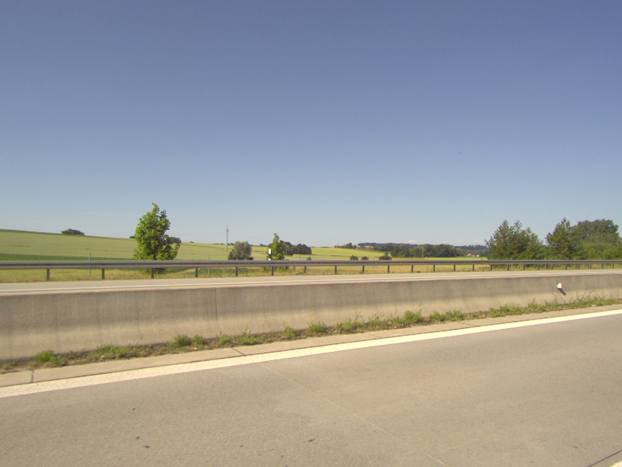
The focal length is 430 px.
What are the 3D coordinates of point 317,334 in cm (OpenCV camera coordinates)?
(10, 156, 691)

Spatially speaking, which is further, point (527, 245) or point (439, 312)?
point (527, 245)

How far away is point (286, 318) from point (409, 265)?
21223 mm

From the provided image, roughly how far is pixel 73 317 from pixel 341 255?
1923 cm

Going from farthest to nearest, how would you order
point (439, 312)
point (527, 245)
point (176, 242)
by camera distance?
point (527, 245) → point (176, 242) → point (439, 312)

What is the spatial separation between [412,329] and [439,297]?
2055mm

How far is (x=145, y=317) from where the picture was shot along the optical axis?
5.80m

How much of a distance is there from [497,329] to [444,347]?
206 centimetres

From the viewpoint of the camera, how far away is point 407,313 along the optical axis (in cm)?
843

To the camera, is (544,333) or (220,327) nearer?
(220,327)

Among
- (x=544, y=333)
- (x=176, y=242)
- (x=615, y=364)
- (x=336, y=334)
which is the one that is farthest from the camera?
(x=176, y=242)

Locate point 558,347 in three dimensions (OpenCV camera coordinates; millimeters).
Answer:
(3697, 1641, 6742)

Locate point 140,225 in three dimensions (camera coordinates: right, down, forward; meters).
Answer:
(-9.13, -0.41, 22.24)

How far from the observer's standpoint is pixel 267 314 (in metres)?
6.94

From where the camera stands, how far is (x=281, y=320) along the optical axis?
6.99m

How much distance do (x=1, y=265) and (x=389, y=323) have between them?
569 inches

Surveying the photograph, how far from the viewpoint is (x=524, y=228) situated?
43.3m

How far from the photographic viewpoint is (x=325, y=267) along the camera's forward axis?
2598 cm

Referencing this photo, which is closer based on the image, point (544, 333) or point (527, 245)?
point (544, 333)

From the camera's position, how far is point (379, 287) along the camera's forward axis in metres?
8.50

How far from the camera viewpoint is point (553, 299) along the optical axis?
11.6 m

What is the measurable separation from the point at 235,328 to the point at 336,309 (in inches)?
81.0

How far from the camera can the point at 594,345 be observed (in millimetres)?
6986
